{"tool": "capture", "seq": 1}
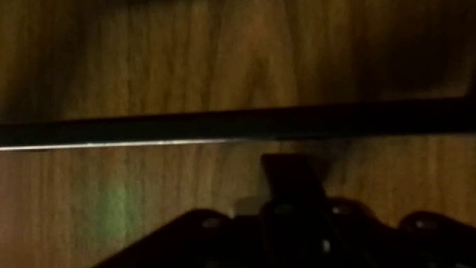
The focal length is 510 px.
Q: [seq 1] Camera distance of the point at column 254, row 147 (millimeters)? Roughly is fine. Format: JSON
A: {"answer_mm": 189}
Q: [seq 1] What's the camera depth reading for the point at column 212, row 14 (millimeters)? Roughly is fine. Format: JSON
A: {"answer_mm": 195}
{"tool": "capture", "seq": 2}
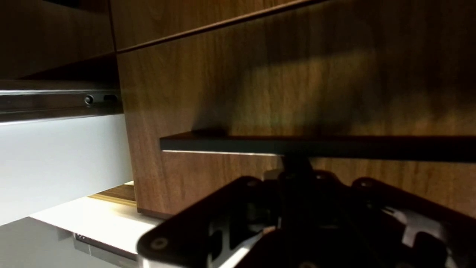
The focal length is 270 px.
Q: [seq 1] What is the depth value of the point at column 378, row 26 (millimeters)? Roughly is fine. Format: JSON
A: {"answer_mm": 179}
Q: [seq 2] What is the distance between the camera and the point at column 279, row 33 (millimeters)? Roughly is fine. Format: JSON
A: {"answer_mm": 181}
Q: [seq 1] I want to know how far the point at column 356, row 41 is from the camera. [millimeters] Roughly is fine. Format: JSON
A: {"answer_mm": 181}
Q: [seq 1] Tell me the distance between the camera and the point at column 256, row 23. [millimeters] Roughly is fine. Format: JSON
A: {"answer_mm": 190}
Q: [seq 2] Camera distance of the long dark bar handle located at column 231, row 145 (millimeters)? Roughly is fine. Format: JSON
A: {"answer_mm": 164}
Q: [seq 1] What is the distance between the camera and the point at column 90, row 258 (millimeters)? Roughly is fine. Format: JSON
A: {"answer_mm": 206}
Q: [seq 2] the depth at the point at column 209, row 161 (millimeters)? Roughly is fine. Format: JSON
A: {"answer_mm": 227}
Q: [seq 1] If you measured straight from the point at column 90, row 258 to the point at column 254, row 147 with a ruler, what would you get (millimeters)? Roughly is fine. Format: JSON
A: {"answer_mm": 83}
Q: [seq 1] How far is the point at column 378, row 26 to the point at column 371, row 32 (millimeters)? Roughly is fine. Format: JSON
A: {"answer_mm": 3}
